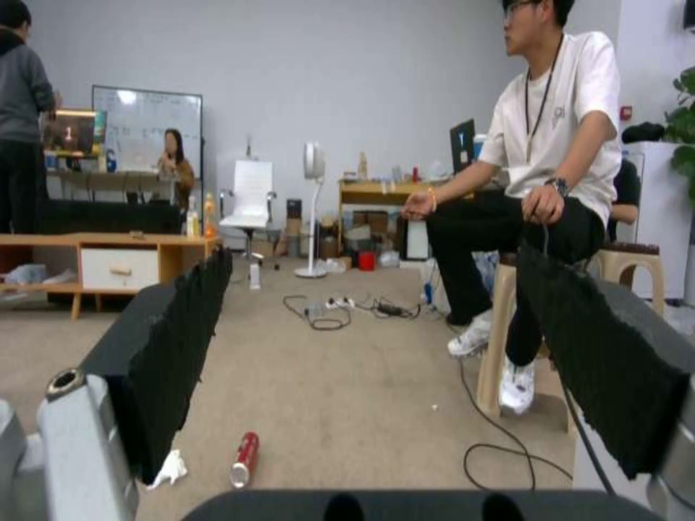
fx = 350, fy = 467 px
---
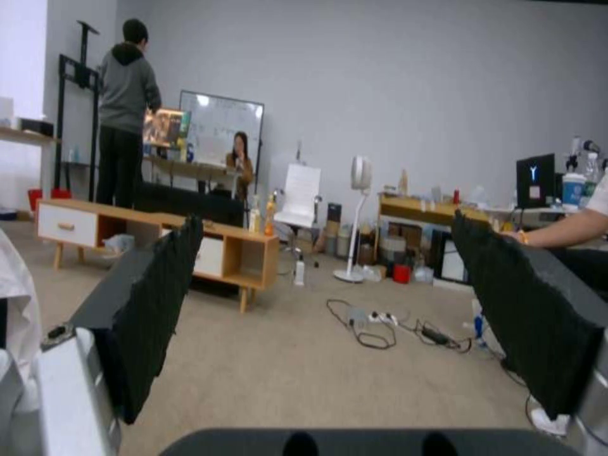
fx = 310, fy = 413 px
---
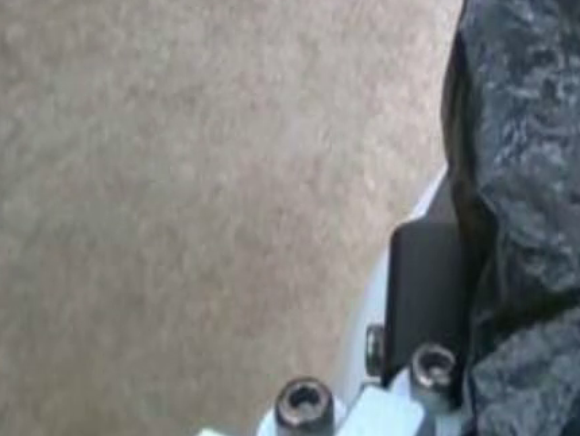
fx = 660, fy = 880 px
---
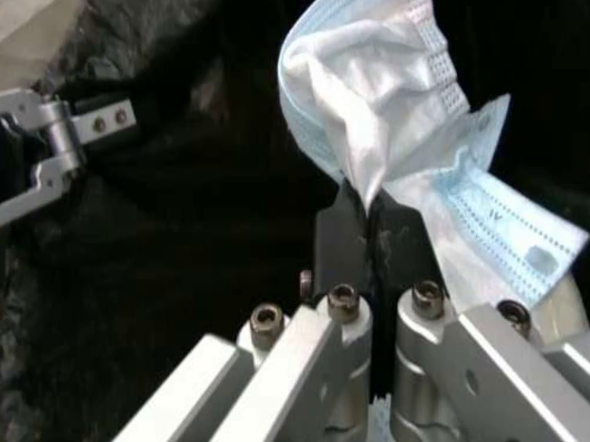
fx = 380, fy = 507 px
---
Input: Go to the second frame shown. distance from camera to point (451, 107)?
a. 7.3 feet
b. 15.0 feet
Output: b
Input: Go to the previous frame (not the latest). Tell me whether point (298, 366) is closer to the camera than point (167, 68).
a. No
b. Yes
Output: b
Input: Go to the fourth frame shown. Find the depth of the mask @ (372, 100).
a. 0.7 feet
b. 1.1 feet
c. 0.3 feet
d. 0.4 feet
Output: d
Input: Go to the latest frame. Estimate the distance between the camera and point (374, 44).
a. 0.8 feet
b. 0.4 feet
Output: b
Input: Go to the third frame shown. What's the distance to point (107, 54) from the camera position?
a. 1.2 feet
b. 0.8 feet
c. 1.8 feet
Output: c
